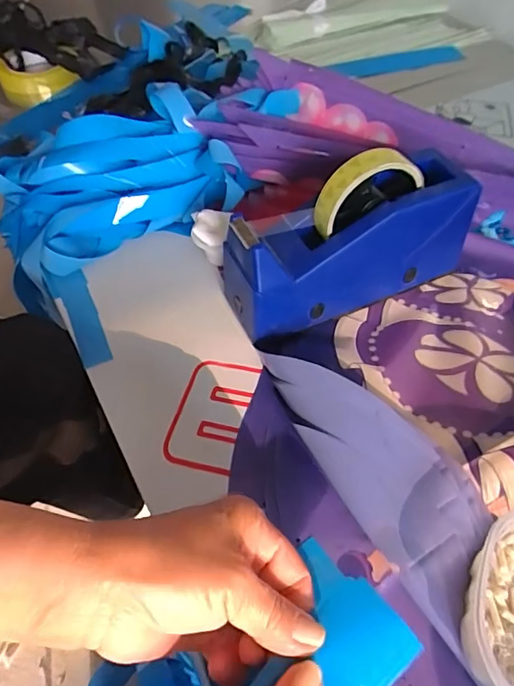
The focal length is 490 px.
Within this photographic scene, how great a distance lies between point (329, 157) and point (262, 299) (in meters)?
0.182

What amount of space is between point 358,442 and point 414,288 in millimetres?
180

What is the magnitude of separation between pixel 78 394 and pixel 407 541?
266mm

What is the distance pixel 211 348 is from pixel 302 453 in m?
0.117

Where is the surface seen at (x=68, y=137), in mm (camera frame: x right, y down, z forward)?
(-191, -208, 493)

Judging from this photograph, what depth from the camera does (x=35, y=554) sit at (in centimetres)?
19.9

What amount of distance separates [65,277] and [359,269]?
0.892 ft

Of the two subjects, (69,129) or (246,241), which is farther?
(69,129)

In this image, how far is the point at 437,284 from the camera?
0.444 meters

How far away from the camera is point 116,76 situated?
2.276 feet

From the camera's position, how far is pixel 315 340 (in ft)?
1.332

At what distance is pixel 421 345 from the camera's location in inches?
15.71

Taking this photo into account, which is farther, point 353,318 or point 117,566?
point 353,318

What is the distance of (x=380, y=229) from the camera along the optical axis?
368 millimetres

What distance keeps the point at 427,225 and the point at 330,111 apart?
18.0 centimetres

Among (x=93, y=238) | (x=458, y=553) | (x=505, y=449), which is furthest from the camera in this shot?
(x=93, y=238)

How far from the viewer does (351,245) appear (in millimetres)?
368

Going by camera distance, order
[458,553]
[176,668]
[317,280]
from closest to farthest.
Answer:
[458,553] < [317,280] < [176,668]

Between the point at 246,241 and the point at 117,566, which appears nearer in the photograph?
the point at 117,566

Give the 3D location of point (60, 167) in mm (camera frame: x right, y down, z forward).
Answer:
(-195, -173, 483)

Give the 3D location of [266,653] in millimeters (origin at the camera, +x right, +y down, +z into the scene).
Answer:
(4, 144, 226)

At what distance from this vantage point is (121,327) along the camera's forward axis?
0.427m

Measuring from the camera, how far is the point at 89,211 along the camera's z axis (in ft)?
1.590
